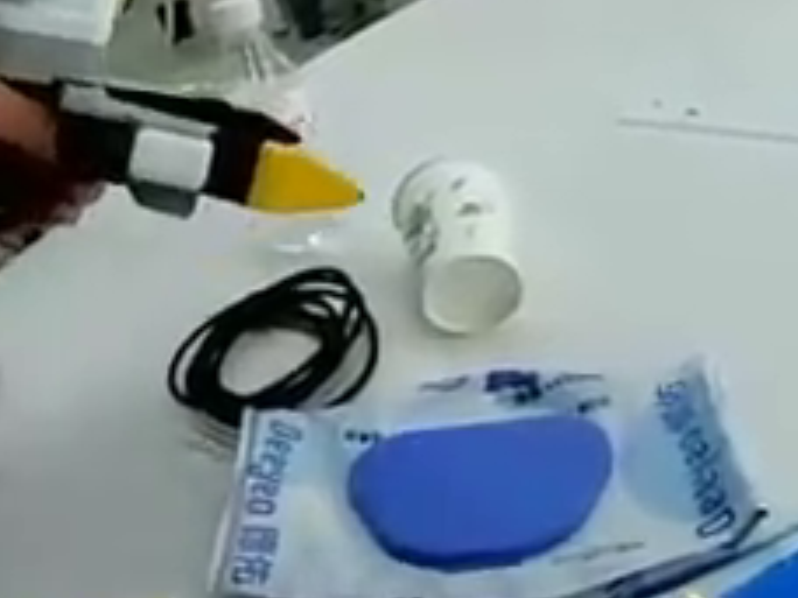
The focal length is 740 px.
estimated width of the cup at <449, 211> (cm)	5.3
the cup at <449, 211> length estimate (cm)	9.5
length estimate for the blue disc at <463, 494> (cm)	10.2
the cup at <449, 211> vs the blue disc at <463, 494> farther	cup
